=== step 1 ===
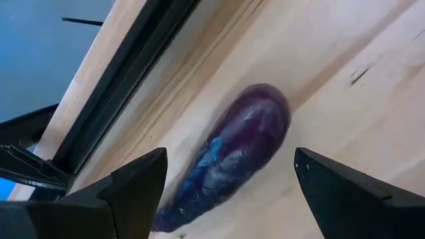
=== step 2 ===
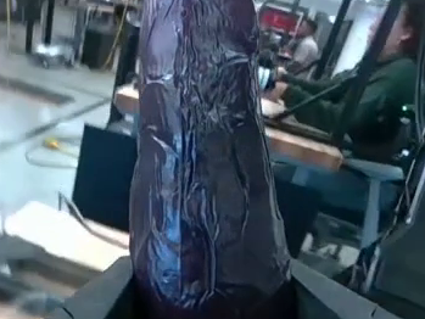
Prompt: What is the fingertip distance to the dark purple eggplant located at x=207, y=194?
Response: 3.3 cm

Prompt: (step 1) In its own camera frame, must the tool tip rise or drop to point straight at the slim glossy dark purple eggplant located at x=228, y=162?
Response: down

